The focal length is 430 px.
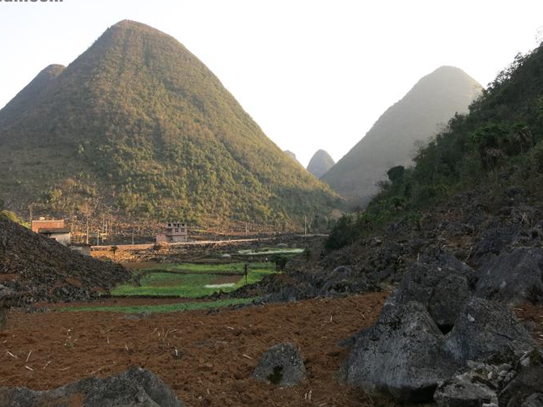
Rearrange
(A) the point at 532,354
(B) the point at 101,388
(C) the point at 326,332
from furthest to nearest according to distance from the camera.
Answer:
(C) the point at 326,332 → (B) the point at 101,388 → (A) the point at 532,354

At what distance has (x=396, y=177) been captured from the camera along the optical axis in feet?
187

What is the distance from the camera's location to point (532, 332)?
5.10 m

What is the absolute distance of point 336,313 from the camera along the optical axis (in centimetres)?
846

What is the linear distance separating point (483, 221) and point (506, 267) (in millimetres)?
10872

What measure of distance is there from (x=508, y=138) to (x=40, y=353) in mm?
29713

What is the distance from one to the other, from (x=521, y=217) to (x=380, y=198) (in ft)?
136

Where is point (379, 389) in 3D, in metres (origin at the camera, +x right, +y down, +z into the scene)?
(1.24, 2.13, 5.02)

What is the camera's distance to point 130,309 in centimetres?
1953

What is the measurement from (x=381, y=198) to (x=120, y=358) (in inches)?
1957

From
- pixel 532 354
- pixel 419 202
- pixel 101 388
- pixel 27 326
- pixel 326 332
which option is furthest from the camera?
pixel 419 202

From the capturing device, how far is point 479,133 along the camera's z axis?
28.7m

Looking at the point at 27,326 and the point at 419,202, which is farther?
the point at 419,202

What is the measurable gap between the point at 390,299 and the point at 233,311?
5.87m

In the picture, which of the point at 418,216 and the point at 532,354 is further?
the point at 418,216

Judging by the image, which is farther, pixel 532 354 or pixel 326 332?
pixel 326 332

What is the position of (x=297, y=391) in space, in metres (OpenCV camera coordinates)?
(0.32, 2.29, 5.34)

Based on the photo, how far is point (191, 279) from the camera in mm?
36887

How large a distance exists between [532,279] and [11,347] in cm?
866

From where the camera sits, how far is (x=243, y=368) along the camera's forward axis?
6048 millimetres

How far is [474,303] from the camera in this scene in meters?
4.88

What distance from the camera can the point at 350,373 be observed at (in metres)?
5.44

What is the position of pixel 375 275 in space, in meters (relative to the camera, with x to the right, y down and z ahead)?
(3.72, 2.59, 15.64)
